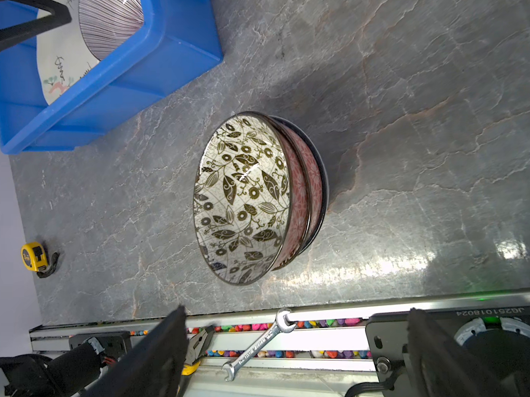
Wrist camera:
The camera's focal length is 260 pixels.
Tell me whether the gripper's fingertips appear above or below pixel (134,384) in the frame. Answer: In the frame, the gripper's fingertips are above pixel (134,384).
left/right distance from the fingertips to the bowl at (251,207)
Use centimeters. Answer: I'd say 4.0 centimeters left.
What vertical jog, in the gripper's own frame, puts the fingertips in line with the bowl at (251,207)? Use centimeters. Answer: For the arm to point straight at the bowl at (251,207), its up/down shift in the gripper frame is 4.4 centimeters down.
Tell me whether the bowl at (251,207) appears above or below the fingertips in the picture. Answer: The bowl at (251,207) appears above the fingertips in the picture.
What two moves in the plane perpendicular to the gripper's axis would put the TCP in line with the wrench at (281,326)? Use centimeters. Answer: Move the gripper 1.4 centimeters left and 17.7 centimeters down.
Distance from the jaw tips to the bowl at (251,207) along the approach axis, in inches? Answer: That'd be 5.6 inches.
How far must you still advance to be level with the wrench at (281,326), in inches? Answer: 4.8 inches more.
